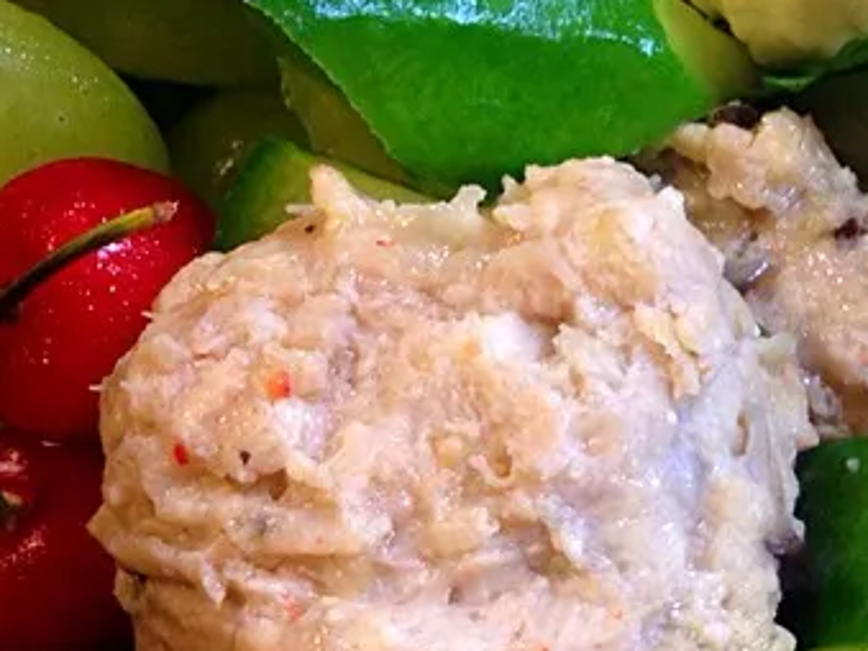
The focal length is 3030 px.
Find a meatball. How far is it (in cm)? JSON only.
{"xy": [457, 493], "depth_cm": 19.7}
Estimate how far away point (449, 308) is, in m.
0.203
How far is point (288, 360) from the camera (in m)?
0.198
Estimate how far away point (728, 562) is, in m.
0.201
